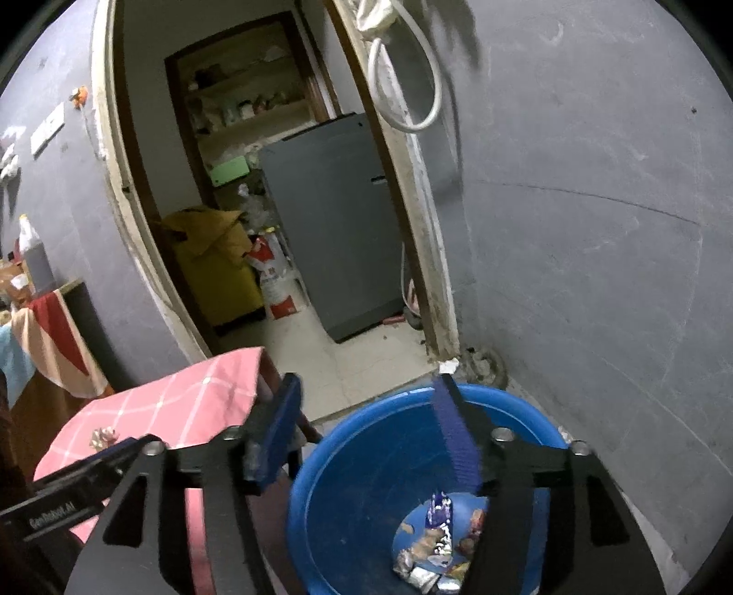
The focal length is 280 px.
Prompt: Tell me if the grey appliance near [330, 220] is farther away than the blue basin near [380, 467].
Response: yes

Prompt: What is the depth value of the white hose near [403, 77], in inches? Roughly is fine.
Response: 20

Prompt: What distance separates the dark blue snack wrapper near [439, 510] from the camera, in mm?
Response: 366

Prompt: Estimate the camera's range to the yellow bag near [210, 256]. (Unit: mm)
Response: 1410

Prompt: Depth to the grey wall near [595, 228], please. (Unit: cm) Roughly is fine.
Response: 32

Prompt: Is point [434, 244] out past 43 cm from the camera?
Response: yes

